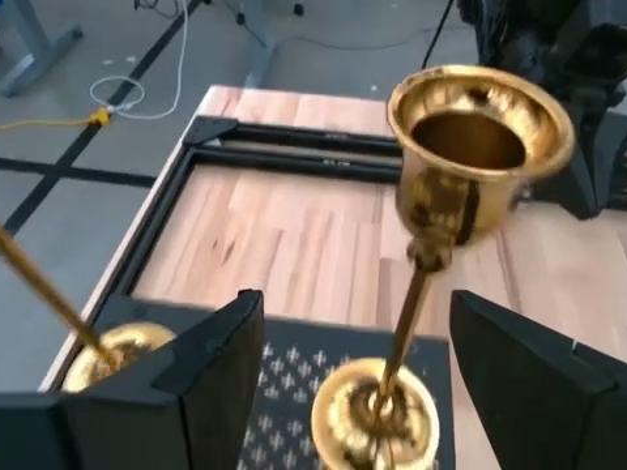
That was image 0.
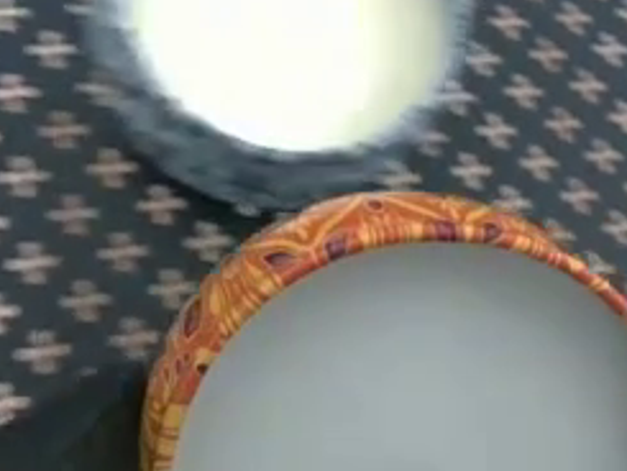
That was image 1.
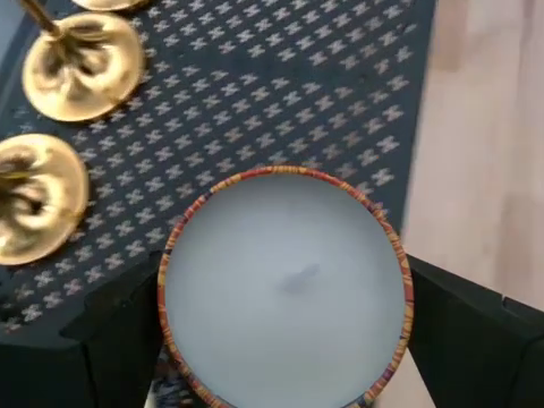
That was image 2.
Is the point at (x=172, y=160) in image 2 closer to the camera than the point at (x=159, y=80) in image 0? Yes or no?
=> yes
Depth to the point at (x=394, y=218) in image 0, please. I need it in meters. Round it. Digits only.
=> 0.50
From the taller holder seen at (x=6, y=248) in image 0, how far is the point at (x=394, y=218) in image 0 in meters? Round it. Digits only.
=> 0.41
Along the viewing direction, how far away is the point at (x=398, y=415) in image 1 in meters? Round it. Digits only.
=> 0.09
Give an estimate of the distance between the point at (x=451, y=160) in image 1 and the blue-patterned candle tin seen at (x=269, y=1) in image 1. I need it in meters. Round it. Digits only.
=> 0.06
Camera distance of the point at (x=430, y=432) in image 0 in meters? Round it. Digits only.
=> 0.22
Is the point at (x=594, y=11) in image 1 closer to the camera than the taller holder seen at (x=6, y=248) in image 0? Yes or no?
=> no
